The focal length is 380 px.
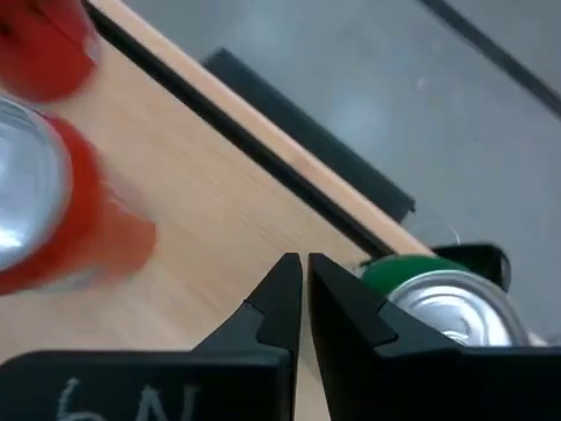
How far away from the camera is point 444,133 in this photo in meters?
1.234

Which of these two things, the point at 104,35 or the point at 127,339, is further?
the point at 104,35

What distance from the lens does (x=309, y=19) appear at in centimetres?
125.6

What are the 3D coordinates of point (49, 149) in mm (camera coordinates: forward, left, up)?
(110, 68, 18)

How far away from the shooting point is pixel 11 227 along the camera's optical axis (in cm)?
10.5

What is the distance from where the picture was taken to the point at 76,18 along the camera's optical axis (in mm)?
195

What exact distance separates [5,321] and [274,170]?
0.179 metres

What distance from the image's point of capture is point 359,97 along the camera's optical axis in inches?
48.09

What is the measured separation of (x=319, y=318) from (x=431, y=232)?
1.170 meters

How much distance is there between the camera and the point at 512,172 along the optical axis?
123.8 centimetres

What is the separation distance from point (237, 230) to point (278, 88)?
104.6 cm

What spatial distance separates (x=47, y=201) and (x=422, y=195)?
1192 mm

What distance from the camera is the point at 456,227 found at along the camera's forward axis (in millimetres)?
1181

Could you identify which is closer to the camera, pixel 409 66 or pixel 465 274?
pixel 465 274

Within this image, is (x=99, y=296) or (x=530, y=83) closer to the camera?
(x=99, y=296)

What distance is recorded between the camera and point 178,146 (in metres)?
0.237

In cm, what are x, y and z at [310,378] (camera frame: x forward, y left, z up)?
(22.3, -1.7, -9.8)
